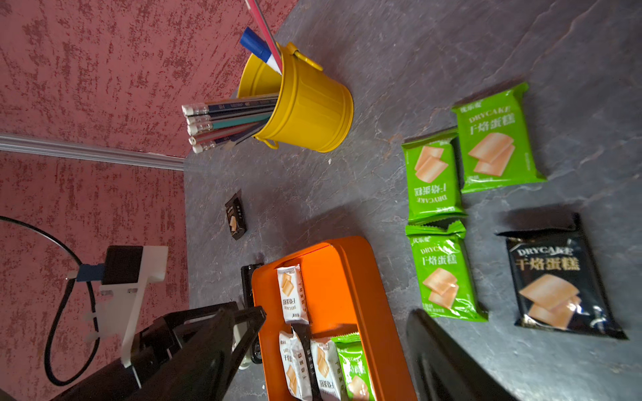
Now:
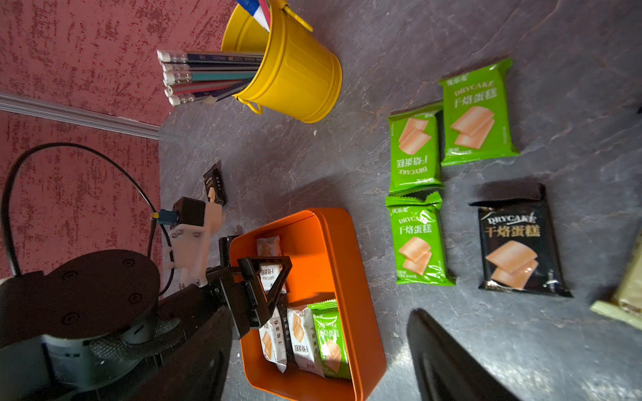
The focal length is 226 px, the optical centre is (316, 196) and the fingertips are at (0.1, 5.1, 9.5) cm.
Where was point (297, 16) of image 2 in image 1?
[307, 59]
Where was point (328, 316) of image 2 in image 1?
[352, 351]
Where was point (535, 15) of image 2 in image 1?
[549, 38]
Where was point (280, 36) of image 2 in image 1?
[292, 79]
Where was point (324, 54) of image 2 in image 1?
[334, 89]
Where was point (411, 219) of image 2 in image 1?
[434, 249]
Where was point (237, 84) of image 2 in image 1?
[254, 126]
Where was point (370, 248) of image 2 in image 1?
[393, 278]
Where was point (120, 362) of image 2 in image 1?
out of view
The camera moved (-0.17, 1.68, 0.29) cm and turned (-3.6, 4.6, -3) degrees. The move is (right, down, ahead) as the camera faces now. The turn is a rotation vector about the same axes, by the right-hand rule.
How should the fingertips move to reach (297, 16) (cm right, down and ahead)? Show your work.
Match in image 1: (307, 59)
Lens distortion: small, but non-square pixels can throw off triangulation
Depth ≈ 22.2 cm
Right of the camera ≈ -1.9 cm
Down from the camera ≈ -16.5 cm
From the fingertips = (right, down, depth) − fingertips = (-1.9, -16.5, 22.2) − (0.1, 5.1, 9.5) = (-2.0, -21.6, 12.7) cm
Between the fingers? no
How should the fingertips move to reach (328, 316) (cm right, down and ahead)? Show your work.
Match in image 1: (352, 351)
Lens distortion: small, but non-square pixels can throw off triangulation
Depth ≈ 27.1 cm
Right of the camera ≈ 1.4 cm
Down from the camera ≈ 13.6 cm
From the fingertips = (right, down, depth) − fingertips = (1.4, 13.6, 27.1) − (0.1, 5.1, 9.5) = (1.3, 8.5, 17.6) cm
Between the fingers? no
